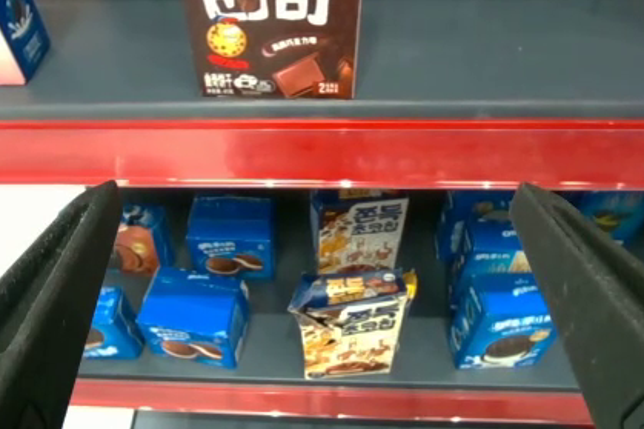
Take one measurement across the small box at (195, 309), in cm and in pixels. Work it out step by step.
Actual size: about 9.6 cm
Edges: (185, 358), (203, 274)
Size in pixels = sqrt((203 - 185)^2 + (358 - 274)^2) = 86 px
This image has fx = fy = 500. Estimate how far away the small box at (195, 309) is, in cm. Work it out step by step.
Depth = focal length * actual size / size in pixels = 500 * 9.6 / 86 = 55.8 cm
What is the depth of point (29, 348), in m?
0.081
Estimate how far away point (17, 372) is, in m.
0.077
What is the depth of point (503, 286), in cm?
51.5
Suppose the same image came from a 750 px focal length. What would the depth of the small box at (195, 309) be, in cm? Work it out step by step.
Depth = focal length * actual size / size in pixels = 750 * 9.6 / 86 = 83.7 cm
